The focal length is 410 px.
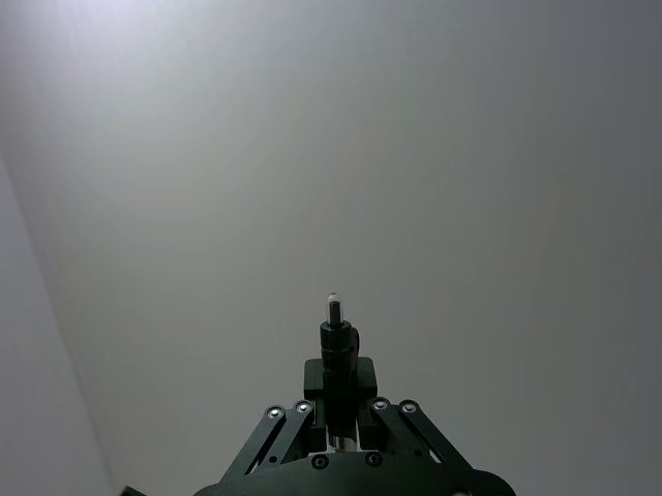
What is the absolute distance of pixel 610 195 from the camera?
1.138 ft

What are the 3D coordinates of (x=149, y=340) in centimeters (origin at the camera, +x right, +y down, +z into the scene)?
(-28.1, 14.5, 63.6)

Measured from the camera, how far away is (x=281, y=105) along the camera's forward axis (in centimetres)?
44.1

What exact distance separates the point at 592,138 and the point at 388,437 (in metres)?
0.330

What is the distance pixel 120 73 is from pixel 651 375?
27.22 inches

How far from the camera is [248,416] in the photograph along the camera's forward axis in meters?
0.569

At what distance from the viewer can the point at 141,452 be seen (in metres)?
0.709

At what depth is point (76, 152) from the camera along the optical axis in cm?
59.8

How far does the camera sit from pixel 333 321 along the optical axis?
0.150m

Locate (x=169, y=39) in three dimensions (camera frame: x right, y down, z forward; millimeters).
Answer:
(-198, -260, 502)

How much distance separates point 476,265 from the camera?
1.327 ft

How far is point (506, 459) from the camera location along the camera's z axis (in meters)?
0.443

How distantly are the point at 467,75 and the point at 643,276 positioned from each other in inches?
9.27

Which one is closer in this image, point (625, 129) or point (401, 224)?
point (625, 129)

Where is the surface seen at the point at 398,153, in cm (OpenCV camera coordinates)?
(7.0, -9.5, 40.7)

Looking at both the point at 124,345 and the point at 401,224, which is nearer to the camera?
the point at 401,224

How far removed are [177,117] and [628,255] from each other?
51.7 cm

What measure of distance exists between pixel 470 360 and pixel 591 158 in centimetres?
22.6

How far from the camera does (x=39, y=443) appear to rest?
699mm

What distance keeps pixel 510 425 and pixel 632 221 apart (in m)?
0.238

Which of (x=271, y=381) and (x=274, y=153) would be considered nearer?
(x=274, y=153)

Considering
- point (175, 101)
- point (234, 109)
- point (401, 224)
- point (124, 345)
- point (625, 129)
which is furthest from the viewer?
point (124, 345)

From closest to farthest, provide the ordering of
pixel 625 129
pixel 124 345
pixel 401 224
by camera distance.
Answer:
pixel 625 129 < pixel 401 224 < pixel 124 345
